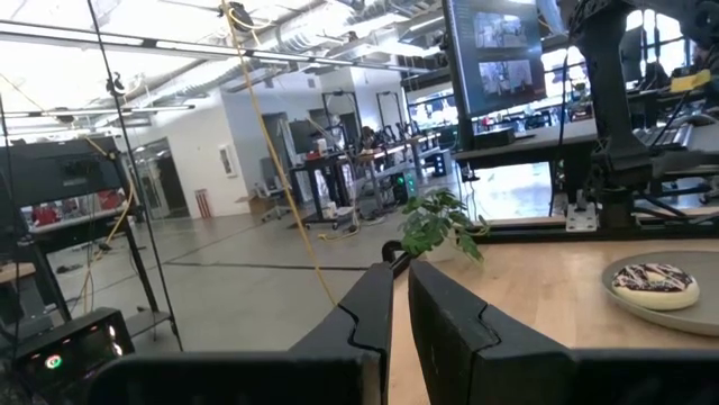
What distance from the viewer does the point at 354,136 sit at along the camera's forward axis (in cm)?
467.2

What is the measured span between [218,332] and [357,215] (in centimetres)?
228.2

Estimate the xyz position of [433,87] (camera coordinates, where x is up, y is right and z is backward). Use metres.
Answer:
(1.642, 0.975, -5.026)

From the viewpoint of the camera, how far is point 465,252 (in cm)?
62.9

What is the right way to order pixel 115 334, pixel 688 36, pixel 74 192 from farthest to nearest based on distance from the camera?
pixel 74 192 → pixel 115 334 → pixel 688 36

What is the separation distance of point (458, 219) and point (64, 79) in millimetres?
5293

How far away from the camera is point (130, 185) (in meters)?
2.554

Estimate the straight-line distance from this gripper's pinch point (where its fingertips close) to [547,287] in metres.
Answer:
0.503

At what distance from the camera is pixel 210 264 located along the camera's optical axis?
3958mm

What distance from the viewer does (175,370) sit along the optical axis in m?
0.035

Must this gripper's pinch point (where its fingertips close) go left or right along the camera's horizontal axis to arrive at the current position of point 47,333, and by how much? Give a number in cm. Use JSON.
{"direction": "left", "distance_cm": 154.3}

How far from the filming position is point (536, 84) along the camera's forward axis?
4.687 ft

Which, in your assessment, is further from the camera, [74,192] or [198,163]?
[198,163]

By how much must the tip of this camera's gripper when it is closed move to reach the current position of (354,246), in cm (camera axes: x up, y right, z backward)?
(-38.1, -9.0, -346.5)

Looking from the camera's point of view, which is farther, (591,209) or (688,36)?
(591,209)

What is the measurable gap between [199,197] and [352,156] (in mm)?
2798

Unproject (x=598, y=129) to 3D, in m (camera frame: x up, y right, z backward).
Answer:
(0.136, 0.420, -0.643)

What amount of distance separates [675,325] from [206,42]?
17.427 ft

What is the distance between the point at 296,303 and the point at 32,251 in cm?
154.4

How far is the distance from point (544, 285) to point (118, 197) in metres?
2.833

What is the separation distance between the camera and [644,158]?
59.7cm

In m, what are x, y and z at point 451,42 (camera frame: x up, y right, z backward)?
(0.488, 0.264, -1.079)

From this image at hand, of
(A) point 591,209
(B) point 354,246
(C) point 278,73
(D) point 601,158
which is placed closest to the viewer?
(D) point 601,158

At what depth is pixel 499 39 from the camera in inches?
49.21

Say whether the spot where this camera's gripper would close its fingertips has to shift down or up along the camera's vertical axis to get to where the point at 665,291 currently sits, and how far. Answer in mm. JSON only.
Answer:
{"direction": "down", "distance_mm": 79}

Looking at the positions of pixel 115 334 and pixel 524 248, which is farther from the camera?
pixel 115 334

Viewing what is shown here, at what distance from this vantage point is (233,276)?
11.416ft
